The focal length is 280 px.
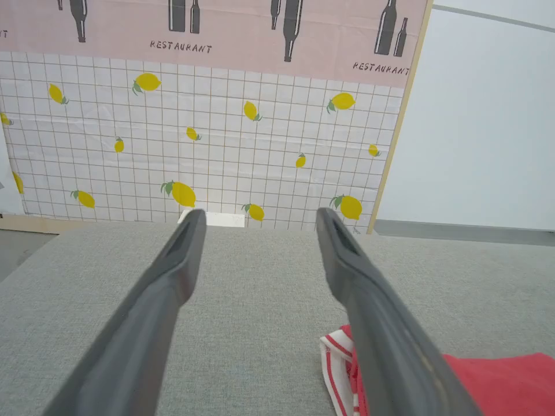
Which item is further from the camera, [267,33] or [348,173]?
[348,173]

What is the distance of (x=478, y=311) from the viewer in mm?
351

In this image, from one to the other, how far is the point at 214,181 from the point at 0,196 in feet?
2.551

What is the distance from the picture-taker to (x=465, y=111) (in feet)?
3.703

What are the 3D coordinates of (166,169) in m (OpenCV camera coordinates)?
(-0.373, -0.132, 0.907)

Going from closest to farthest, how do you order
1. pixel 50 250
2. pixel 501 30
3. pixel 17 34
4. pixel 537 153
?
pixel 50 250, pixel 17 34, pixel 501 30, pixel 537 153

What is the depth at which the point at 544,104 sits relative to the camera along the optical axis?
1.152 m

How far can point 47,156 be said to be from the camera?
84.6cm

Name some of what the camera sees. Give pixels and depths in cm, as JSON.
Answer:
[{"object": "garment", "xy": [516, 384], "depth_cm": 23.4}]

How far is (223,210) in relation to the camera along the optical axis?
995 mm

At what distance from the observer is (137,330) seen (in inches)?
2.38

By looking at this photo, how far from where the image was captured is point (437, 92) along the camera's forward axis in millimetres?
1086

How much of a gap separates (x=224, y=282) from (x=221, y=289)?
0.042ft

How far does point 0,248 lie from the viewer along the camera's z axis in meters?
0.867

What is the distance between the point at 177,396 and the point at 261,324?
0.099 m

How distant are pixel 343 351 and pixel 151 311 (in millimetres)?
219

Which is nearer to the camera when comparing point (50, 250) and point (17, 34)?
point (50, 250)

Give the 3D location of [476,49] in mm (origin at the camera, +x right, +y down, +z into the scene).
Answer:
(715, -570, 1038)
